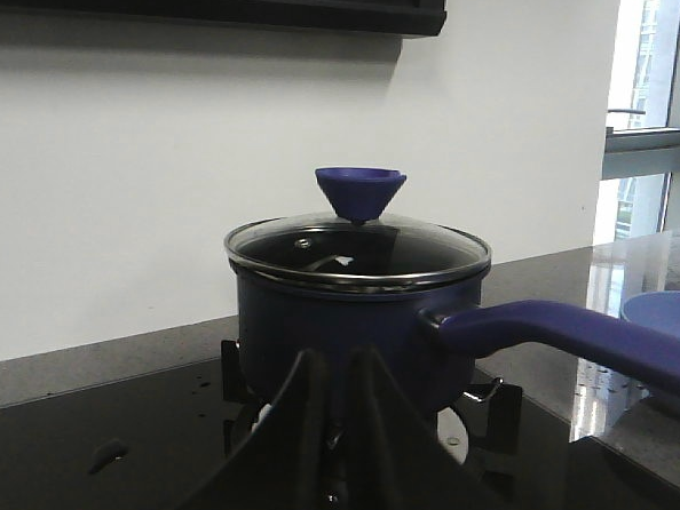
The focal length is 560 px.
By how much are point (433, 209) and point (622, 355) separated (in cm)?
51.1

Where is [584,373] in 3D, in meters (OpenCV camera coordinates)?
(0.215, 0.104, 0.507)

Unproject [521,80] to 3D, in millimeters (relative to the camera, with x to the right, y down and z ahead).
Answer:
(236, -227, 728)

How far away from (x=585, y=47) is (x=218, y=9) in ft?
1.737

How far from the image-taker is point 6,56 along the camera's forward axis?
1.528 ft

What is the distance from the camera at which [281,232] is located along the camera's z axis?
361 millimetres

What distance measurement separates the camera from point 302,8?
51.2 cm

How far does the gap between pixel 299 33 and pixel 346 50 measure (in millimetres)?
57

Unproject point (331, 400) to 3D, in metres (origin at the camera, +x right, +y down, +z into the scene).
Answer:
(-0.005, 0.081, 0.317)

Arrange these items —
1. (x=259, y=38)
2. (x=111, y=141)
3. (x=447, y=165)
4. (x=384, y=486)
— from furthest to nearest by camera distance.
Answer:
(x=447, y=165)
(x=259, y=38)
(x=111, y=141)
(x=384, y=486)

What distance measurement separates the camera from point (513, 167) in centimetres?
75.9

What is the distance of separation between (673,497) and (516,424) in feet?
0.334

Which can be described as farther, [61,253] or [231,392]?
[61,253]

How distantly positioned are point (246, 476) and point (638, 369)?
0.185m

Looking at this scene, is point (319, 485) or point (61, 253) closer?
point (319, 485)

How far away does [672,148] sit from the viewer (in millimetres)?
1455

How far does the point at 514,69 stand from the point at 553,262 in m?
0.267

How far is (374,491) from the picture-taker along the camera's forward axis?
0.070m

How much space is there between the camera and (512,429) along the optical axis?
41.1cm

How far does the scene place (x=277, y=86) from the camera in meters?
0.578

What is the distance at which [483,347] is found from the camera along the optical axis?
0.274 m

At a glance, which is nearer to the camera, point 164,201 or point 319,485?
point 319,485

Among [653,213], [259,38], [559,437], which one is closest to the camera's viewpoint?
[559,437]
